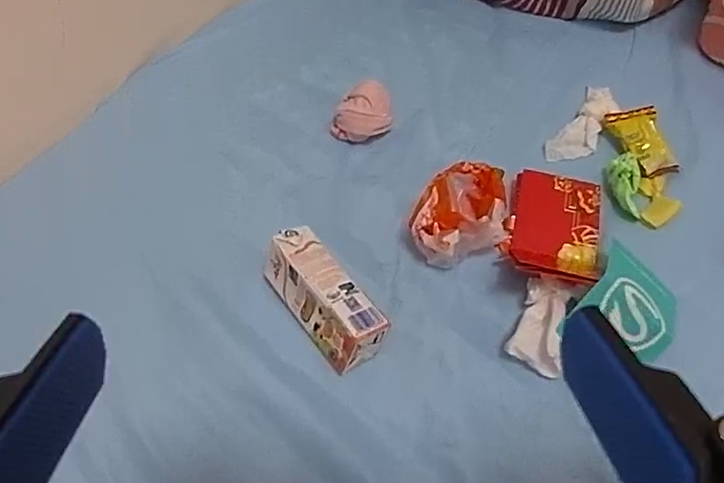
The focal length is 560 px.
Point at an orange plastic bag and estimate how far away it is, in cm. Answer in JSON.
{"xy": [458, 215], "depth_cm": 47.5}
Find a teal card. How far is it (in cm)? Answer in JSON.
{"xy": [631, 298], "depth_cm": 39.2}
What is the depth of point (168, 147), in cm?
64.2
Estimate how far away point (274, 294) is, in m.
0.49
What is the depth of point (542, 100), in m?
0.62
